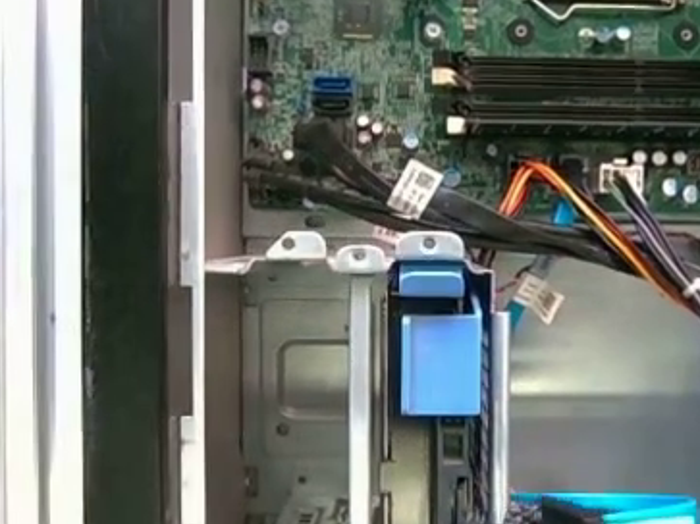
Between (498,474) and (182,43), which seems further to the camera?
(498,474)

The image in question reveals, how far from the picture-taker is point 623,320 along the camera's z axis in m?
0.349

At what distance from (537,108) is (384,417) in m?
0.175

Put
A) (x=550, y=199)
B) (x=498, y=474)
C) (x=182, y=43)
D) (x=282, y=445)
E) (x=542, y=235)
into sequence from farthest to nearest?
(x=282, y=445)
(x=550, y=199)
(x=542, y=235)
(x=498, y=474)
(x=182, y=43)

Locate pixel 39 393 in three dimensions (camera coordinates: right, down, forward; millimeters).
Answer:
(-142, 61, 371)

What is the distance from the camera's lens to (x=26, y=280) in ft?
1.213

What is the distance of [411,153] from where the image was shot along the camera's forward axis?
0.335m

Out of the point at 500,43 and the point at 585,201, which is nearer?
the point at 585,201

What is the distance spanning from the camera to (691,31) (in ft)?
1.066

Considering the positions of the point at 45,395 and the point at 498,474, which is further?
the point at 45,395

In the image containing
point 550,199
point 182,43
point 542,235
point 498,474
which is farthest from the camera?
point 550,199

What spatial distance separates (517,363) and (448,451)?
158mm

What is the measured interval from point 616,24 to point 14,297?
11.83 inches

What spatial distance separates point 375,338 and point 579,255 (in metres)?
0.111

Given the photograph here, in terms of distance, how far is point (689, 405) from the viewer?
1.139 ft

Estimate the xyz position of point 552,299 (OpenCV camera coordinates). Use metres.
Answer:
(0.079, 0.015, 0.292)

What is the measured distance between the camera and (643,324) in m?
0.348

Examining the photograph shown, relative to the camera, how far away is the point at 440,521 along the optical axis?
0.204 metres

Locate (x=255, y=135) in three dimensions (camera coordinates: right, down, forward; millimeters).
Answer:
(-40, -55, 338)

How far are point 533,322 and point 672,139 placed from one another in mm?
105

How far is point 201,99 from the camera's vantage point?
0.189m

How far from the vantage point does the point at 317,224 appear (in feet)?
1.137

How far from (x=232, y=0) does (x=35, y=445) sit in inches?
8.71
